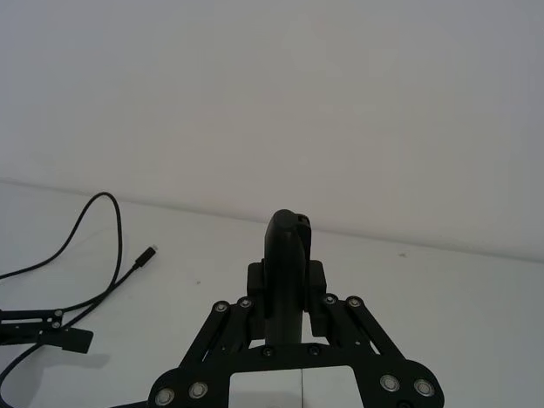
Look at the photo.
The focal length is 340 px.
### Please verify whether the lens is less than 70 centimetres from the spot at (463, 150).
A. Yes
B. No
A.

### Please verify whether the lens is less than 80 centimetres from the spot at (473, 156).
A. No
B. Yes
B.

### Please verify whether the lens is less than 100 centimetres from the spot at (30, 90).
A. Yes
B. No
A.

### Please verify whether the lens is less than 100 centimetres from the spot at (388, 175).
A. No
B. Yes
B.

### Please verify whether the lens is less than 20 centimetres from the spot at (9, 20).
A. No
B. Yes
A.

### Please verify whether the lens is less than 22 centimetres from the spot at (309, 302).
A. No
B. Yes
B.

